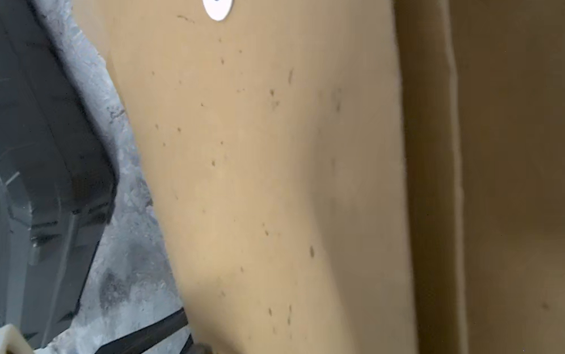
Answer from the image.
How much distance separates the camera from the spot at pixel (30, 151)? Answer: 12.5 inches
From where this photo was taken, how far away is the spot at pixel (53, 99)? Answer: 13.8 inches
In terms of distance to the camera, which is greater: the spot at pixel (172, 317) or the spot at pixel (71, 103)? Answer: The spot at pixel (71, 103)
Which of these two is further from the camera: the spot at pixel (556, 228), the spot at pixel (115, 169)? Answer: The spot at pixel (115, 169)
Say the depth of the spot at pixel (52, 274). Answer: 15.8 inches
